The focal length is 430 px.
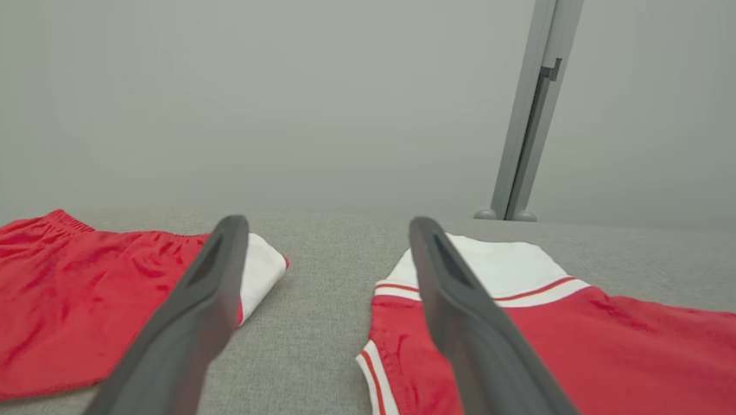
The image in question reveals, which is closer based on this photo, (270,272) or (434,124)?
(270,272)

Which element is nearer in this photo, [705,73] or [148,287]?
[148,287]

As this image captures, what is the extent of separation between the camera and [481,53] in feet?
2.119

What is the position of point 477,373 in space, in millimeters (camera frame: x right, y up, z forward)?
(17, -27, 69)

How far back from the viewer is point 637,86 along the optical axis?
0.674 m

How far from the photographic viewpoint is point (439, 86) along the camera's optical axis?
26.24 inches

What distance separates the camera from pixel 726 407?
0.246 m

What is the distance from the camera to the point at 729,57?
653mm

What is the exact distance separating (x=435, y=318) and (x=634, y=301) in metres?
0.288

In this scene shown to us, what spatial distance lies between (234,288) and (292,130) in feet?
2.078

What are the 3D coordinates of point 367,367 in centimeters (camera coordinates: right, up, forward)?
(0.0, -8.8, 23.3)

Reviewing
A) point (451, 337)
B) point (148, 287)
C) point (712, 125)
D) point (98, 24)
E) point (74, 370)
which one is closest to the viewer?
point (451, 337)

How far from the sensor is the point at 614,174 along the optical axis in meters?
0.740

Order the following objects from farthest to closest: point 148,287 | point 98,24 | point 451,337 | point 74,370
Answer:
point 98,24, point 148,287, point 74,370, point 451,337

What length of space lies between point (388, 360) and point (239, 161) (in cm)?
55.8

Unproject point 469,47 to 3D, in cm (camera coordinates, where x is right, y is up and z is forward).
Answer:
(15.3, 24.0, 64.2)

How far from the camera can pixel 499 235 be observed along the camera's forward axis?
42.7 centimetres

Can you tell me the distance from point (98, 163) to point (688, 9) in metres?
0.975

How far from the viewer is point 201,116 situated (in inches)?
26.95

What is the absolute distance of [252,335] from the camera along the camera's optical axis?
27.4cm

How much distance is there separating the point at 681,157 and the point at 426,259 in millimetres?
821

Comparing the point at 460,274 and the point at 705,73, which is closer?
the point at 460,274

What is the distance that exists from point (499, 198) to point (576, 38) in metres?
0.277
